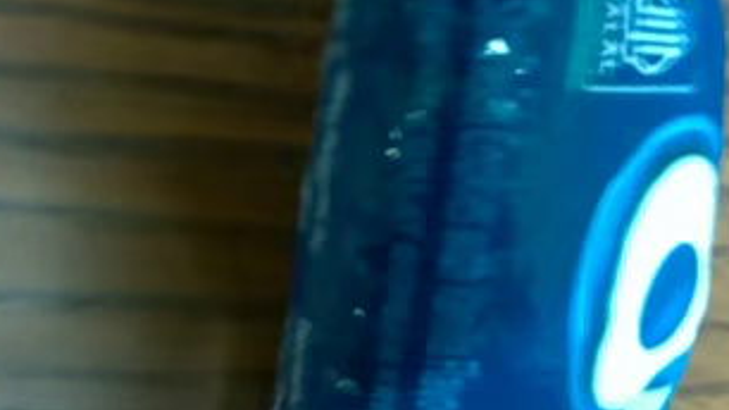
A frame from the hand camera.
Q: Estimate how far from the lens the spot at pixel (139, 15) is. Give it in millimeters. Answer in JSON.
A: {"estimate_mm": 92}
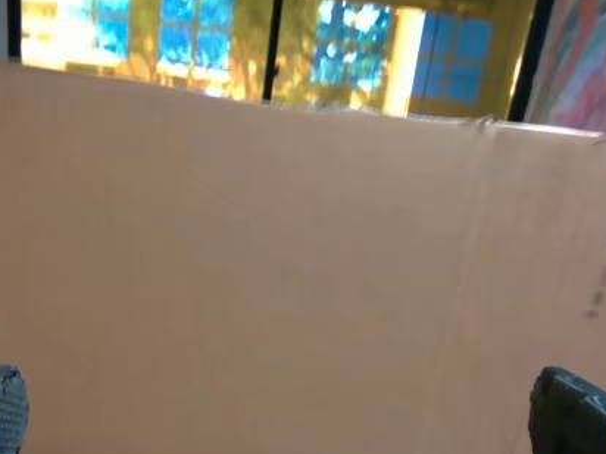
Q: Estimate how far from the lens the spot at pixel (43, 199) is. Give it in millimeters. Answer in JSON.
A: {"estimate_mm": 618}
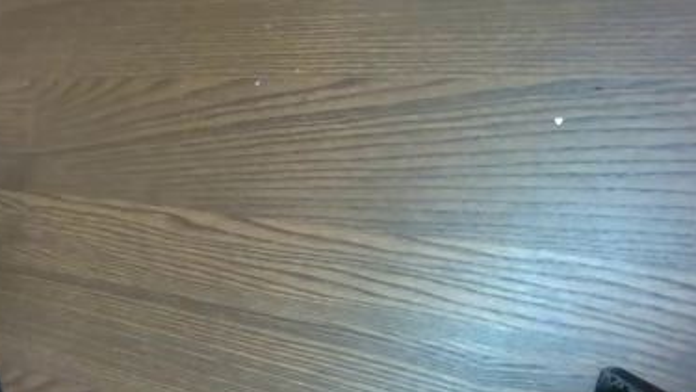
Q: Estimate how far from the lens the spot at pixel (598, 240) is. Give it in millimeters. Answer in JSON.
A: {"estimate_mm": 399}
